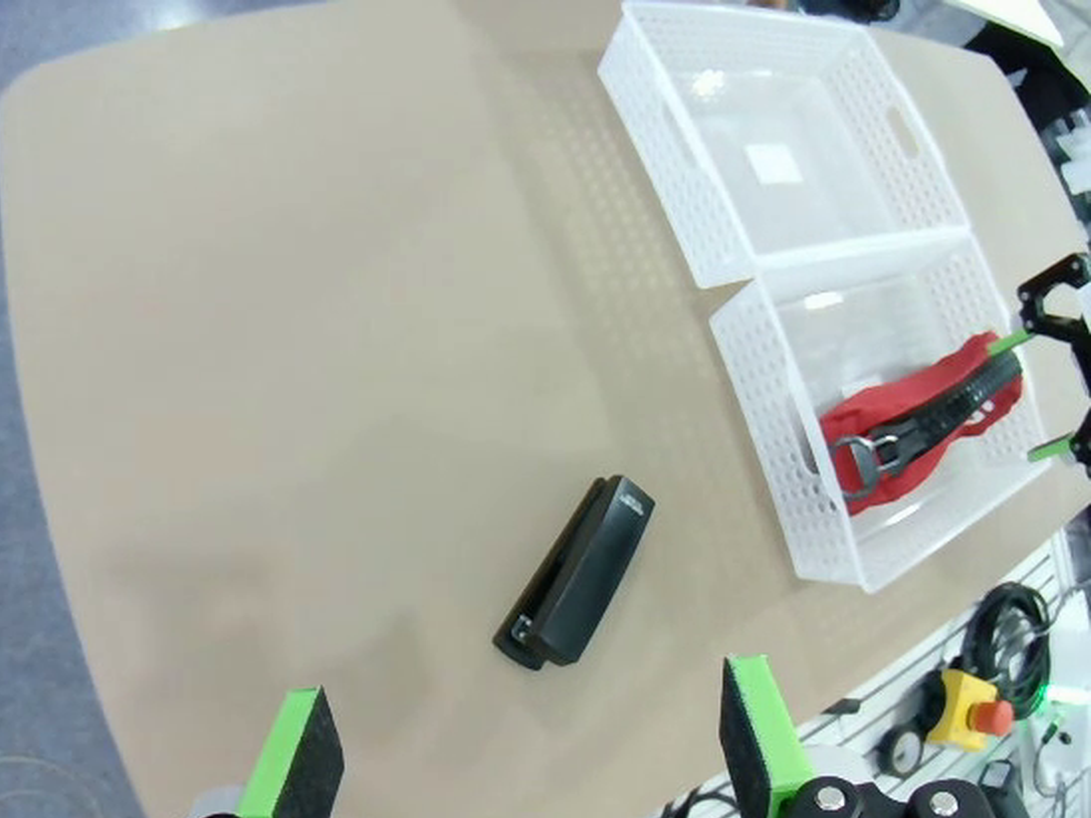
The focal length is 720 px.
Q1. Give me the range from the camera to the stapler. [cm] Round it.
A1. 38

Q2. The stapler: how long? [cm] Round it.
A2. 12

